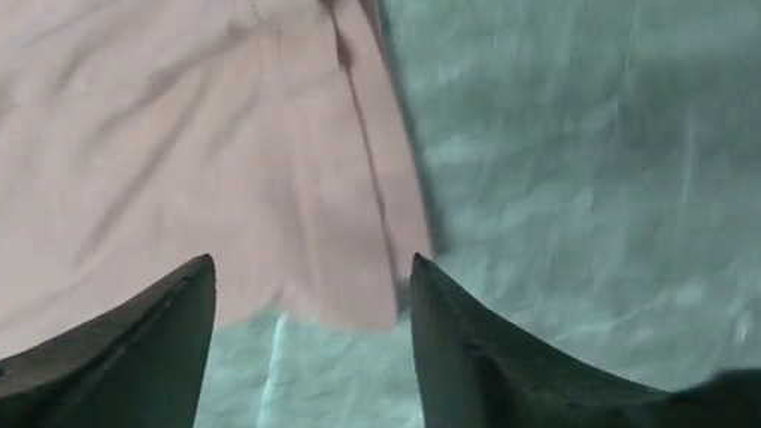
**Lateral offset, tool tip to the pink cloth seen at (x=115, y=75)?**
left by 77mm

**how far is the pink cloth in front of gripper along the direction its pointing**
96mm

